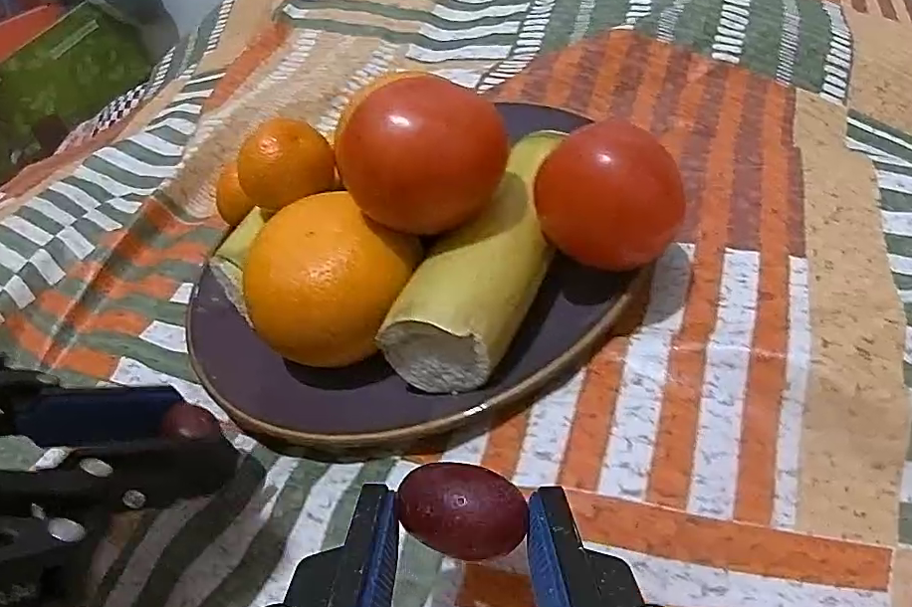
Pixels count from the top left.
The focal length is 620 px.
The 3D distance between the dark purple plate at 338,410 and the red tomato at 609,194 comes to 107 millimetres.
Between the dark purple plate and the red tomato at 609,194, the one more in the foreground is the red tomato.
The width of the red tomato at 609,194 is 42 millimetres.
